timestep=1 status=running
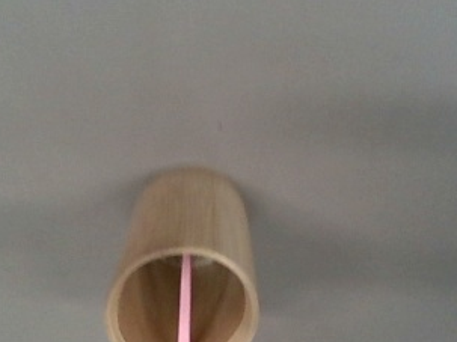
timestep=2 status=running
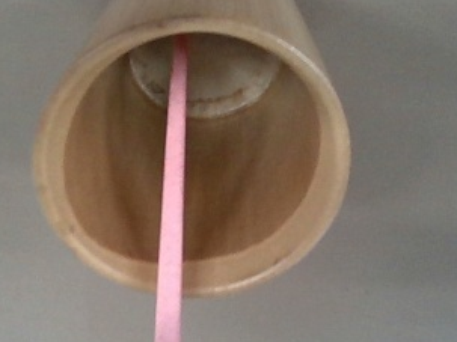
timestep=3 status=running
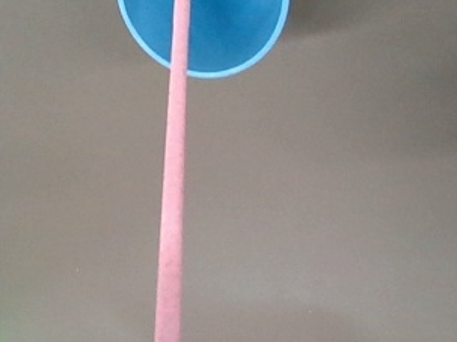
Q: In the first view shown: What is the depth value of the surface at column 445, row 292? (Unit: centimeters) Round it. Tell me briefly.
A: 44 centimeters, roughly.
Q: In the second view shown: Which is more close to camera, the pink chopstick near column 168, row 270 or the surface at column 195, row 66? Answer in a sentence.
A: That's the pink chopstick near column 168, row 270.
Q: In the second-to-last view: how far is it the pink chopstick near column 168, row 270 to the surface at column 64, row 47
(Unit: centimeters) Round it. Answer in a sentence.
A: My estimate is 14 centimeters.
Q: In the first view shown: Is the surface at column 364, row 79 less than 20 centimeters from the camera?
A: no
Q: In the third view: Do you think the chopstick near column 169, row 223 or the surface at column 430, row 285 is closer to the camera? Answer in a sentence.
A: It looks like the chopstick near column 169, row 223 is nearer.
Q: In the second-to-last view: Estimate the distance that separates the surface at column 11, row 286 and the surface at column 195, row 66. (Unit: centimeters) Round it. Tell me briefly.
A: Best guess: 17 centimeters.
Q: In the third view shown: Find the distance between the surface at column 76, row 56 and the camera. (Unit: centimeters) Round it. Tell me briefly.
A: Roughly 41 centimeters from the viewpoint.
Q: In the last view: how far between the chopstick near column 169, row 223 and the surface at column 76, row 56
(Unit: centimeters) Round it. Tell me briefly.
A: Somewhere around 27 centimeters.
